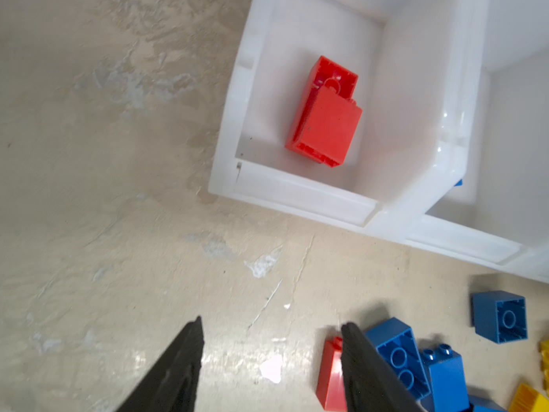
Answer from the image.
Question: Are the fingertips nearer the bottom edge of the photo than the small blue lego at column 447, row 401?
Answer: no

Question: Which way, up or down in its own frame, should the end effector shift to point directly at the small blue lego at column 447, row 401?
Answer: down

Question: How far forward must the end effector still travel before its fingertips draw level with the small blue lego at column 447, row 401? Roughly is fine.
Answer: 5 centimeters

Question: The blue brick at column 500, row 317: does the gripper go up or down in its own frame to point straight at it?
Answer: down

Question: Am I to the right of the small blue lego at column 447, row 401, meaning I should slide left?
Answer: no

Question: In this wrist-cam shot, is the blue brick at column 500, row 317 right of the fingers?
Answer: yes

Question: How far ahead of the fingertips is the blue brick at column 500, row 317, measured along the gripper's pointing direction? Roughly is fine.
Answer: 9 centimeters

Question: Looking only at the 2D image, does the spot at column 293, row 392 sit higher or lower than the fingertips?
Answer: lower

